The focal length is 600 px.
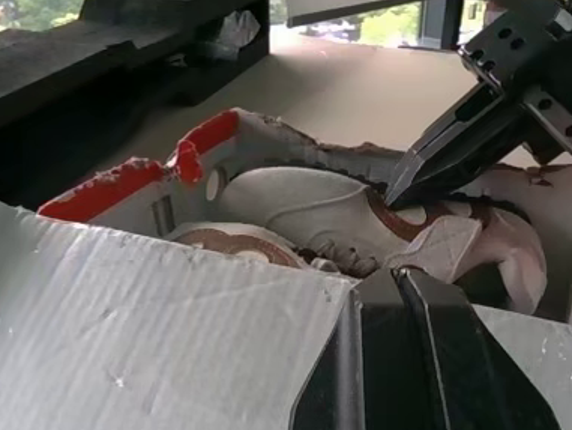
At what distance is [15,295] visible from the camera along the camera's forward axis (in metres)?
0.16

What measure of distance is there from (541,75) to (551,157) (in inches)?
1.55

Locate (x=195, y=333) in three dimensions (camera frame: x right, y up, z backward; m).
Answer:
(-0.021, -0.028, -0.140)

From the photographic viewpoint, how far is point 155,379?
0.445 ft

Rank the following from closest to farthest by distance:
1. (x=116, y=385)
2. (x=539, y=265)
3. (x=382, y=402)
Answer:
(x=382, y=402)
(x=116, y=385)
(x=539, y=265)

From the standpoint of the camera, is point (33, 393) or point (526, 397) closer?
point (526, 397)

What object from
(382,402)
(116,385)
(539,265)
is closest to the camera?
(382,402)

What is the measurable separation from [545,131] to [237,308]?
0.15 m

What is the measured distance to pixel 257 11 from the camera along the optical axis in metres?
0.71

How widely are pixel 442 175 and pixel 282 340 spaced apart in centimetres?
13.1

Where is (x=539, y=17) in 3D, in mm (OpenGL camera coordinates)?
(93, 73, -213)

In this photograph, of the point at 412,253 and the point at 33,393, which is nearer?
the point at 33,393

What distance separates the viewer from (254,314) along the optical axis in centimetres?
13.8

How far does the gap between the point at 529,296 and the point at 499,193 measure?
51mm

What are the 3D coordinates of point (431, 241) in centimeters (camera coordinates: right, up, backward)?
(5.9, -1.1, -23.3)

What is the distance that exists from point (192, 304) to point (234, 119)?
155mm

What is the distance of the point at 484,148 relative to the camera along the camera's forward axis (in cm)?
23.2

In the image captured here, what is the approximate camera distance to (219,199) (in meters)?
0.27

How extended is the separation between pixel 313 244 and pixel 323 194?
0.02m

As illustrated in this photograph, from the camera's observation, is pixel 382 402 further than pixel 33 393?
No

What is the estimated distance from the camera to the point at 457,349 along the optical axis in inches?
2.62

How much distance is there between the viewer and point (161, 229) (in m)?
0.26

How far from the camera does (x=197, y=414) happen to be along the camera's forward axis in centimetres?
12.9
